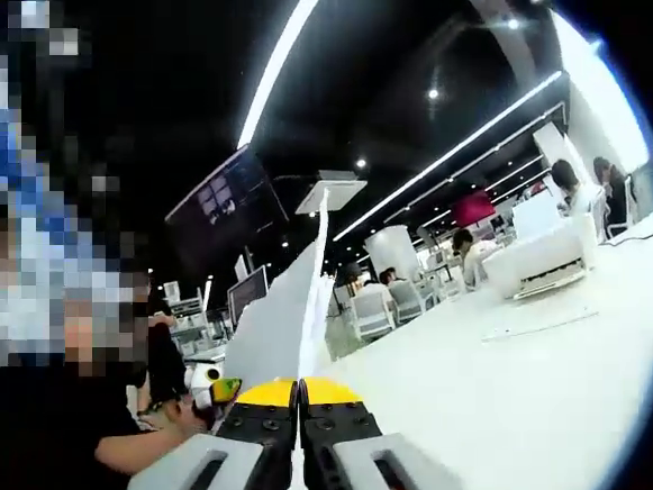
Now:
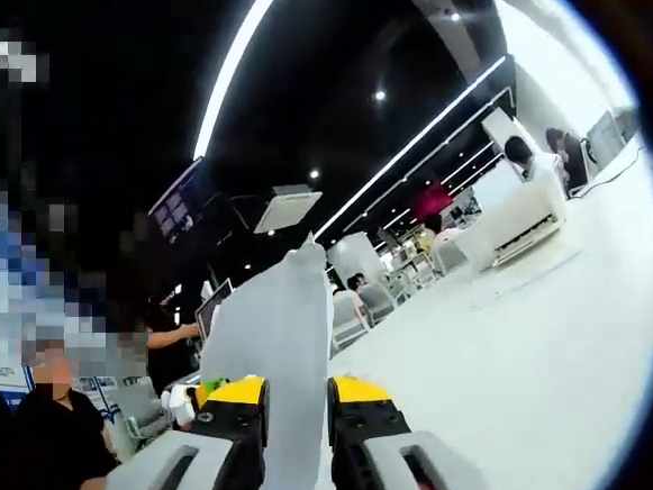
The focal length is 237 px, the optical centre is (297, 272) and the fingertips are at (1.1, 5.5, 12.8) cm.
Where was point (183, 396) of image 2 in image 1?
[205, 377]
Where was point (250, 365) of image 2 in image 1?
[263, 364]
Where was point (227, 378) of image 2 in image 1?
[240, 378]
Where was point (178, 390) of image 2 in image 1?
[200, 370]
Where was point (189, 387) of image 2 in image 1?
[211, 368]
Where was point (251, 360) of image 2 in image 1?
[265, 359]
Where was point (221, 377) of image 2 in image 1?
[235, 378]
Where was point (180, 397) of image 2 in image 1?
[201, 378]
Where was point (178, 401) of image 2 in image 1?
[199, 382]
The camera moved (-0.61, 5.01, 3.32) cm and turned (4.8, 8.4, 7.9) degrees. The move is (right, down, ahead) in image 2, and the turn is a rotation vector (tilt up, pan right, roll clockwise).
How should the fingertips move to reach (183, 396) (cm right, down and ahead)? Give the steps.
Match in image 1: (205, 377)
Lens distortion: too large to triangulate
Depth ≈ 27.3 cm
Right of the camera ≈ -16.0 cm
Down from the camera ≈ 17.4 cm
From the fingertips = (right, down, depth) − fingertips = (-16.0, 17.4, 27.3) − (1.1, 5.5, 12.8) = (-17.1, 11.9, 14.5) cm
Would closing now pinch that exact spot? no
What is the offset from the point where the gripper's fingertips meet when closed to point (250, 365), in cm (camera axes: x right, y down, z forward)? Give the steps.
Match in image 1: (263, 364)
Lens distortion: too large to triangulate
Depth ≈ 19.4 cm
Right of the camera ≈ -4.2 cm
Down from the camera ≈ 8.2 cm
From the fingertips = (right, down, depth) − fingertips = (-4.2, 8.2, 19.4) − (1.1, 5.5, 12.8) = (-5.3, 2.7, 6.6) cm
Would closing now pinch that exact spot? no
